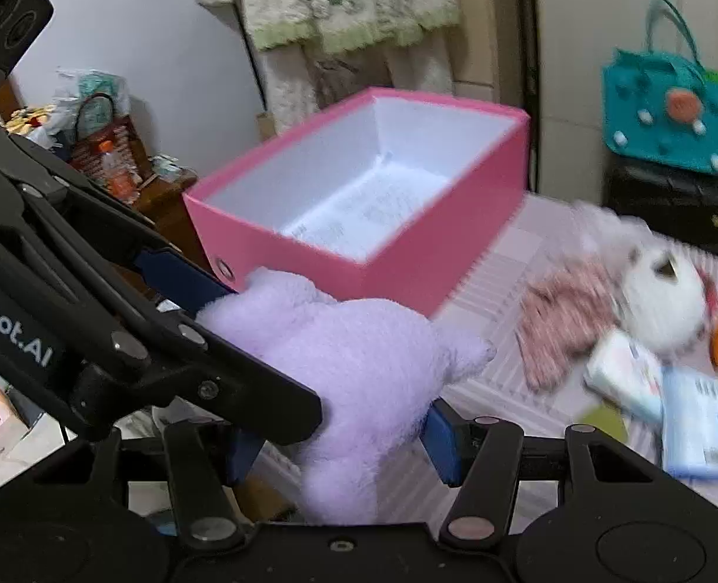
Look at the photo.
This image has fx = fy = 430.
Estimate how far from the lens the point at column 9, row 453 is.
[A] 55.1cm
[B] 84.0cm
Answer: A
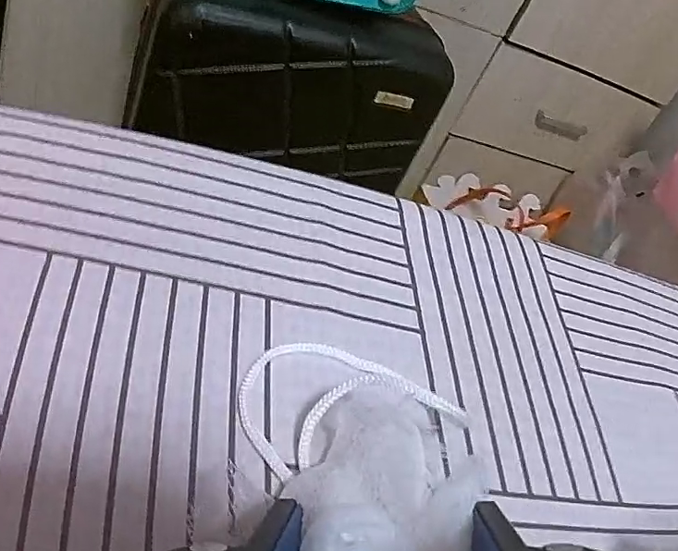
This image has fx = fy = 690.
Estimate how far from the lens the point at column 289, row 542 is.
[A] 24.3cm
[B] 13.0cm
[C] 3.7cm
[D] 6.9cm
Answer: B
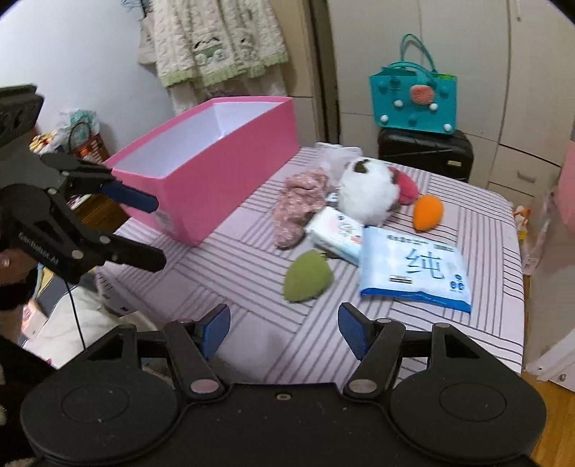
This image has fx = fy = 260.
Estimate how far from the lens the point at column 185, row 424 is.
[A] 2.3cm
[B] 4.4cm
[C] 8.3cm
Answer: B
